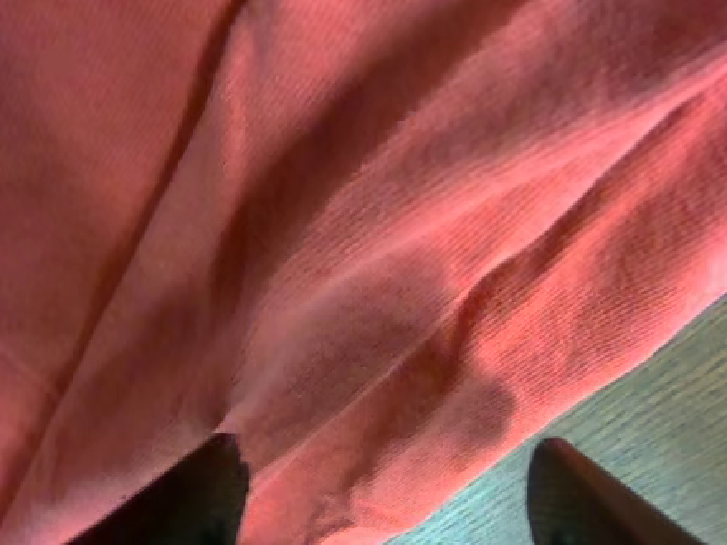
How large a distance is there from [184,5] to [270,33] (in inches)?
0.59

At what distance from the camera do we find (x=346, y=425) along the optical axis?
11.7 centimetres

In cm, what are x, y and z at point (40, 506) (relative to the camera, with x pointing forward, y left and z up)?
(13.2, 7.7, -5.6)

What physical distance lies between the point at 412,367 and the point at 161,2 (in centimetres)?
7.4

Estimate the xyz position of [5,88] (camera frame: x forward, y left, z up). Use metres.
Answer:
(0.089, 0.058, 0.030)

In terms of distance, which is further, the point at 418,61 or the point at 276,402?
the point at 276,402

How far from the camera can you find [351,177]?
0.066m

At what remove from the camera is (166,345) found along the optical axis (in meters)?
0.102

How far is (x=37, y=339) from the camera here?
12.0 cm

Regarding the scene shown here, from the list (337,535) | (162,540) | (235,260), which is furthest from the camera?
(337,535)

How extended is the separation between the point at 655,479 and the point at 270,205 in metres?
0.112

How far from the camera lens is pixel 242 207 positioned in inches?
3.35

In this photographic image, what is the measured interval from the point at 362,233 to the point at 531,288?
3.5 cm

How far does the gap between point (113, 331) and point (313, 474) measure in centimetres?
5.6

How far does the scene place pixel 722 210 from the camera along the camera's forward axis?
7.1 centimetres

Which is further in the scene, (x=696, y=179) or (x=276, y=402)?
(x=276, y=402)

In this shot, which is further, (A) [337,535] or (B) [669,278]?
(A) [337,535]

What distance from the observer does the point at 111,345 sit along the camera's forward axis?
10.9 centimetres

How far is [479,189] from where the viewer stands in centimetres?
6.3

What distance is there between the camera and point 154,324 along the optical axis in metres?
0.101

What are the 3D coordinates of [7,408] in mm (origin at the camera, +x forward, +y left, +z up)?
(137, 89, -34)

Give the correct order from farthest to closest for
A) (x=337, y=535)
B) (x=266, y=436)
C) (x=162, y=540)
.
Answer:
1. (x=337, y=535)
2. (x=266, y=436)
3. (x=162, y=540)

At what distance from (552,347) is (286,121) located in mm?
58
